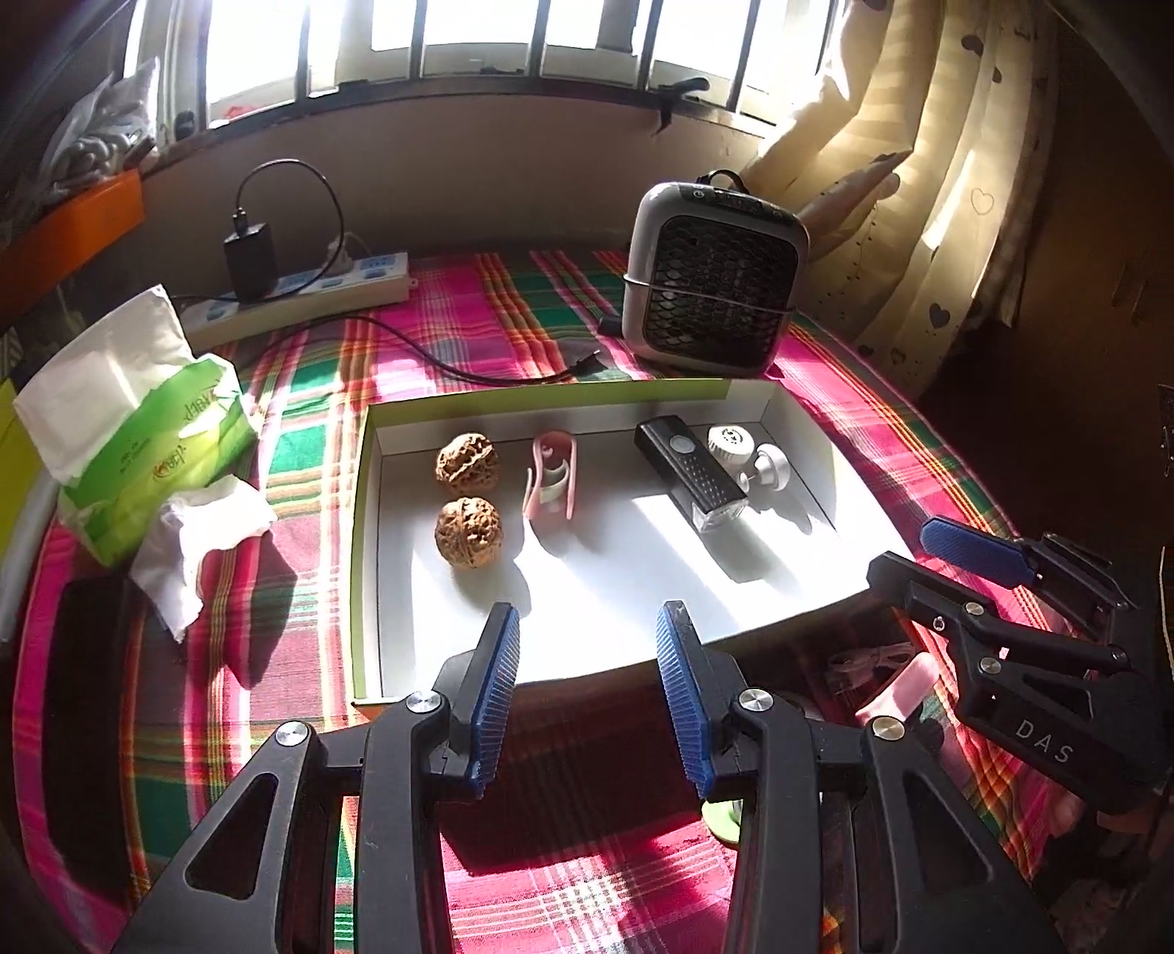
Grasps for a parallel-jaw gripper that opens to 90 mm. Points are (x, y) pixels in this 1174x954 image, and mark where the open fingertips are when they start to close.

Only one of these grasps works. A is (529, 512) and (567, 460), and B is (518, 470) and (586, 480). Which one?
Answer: B

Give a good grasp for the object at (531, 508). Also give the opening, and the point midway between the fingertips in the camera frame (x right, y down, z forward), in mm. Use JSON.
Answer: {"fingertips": [[506, 481], [595, 489]], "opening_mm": 44, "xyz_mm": [-17, -7, 221]}

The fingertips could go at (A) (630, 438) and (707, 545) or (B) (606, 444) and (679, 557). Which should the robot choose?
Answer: A

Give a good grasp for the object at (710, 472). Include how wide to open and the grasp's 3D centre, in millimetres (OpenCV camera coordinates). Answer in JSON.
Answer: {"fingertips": [[630, 439], [720, 542]], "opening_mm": 78, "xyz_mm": [44, -7, 228]}

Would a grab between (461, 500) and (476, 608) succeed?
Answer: Yes

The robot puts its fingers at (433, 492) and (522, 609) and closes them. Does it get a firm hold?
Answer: Yes

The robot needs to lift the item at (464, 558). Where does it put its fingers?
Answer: [[414, 556], [527, 540]]

